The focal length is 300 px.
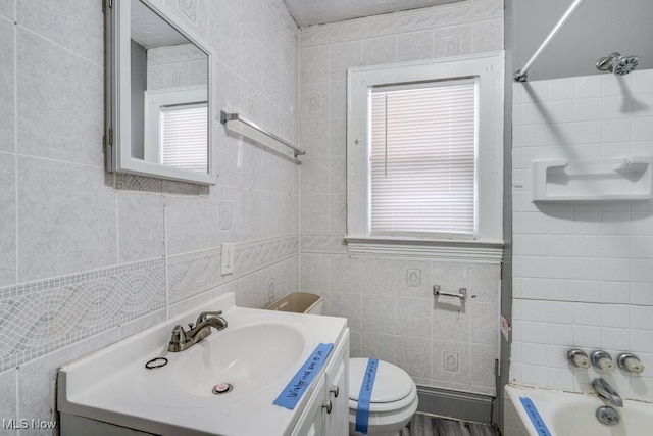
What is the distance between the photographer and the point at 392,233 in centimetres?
178

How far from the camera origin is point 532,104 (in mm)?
1445

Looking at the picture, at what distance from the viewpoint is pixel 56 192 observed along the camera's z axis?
62 cm

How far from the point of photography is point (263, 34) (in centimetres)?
150

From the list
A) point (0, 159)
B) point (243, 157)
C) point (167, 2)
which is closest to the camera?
point (0, 159)

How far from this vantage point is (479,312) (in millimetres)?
1661

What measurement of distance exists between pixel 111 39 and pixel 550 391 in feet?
7.05

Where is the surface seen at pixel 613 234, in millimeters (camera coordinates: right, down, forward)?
(1318, 75, 1369)

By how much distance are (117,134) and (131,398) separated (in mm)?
591

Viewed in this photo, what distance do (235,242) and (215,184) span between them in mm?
261

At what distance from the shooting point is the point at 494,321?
1643 millimetres

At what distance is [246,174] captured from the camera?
1331mm

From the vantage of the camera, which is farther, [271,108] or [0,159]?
[271,108]

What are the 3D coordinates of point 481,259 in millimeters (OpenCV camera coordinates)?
(853, 231, 1646)

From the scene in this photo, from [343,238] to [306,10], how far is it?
1.37 metres

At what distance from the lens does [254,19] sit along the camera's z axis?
4.64 ft

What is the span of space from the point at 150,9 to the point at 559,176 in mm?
1736

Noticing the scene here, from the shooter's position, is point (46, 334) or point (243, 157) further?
point (243, 157)

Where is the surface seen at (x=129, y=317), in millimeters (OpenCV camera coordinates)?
(-522, 261, 788)

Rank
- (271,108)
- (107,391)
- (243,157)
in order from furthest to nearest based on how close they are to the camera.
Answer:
(271,108) → (243,157) → (107,391)

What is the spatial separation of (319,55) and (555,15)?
123 centimetres

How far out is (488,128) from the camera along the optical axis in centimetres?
162

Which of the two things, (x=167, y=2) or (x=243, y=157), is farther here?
(x=243, y=157)
